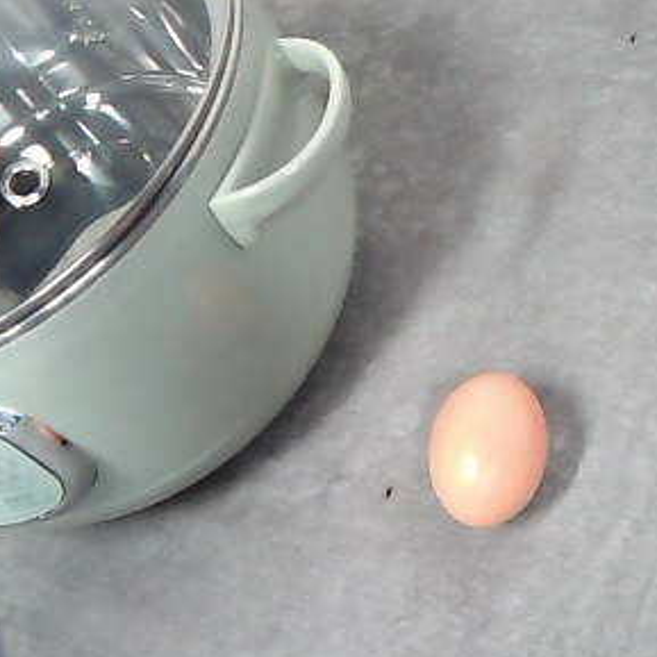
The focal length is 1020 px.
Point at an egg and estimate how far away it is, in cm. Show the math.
Location: (489, 446)
Edges: (488, 371), (488, 528)
Span in the image = 528 - 371 = 157 px
True span ≈ 5.7 cm
Depth = focal length * true span / span in the image = 1020 * 5.7 / 157 = 37.0 cm
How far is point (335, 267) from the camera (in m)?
0.402
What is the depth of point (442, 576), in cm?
37.9
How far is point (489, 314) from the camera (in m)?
0.421
